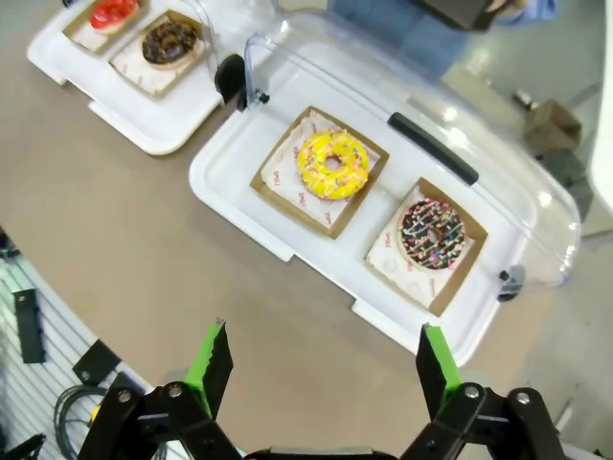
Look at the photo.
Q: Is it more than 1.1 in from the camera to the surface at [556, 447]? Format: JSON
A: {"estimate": true}
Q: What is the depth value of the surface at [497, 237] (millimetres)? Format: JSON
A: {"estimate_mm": 479}
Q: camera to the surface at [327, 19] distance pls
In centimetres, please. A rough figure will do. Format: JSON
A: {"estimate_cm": 31}
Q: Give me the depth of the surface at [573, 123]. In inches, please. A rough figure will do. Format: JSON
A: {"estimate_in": 54}
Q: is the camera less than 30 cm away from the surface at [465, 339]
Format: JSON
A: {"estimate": false}
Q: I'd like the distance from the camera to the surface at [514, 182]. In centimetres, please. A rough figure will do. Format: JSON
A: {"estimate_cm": 29}
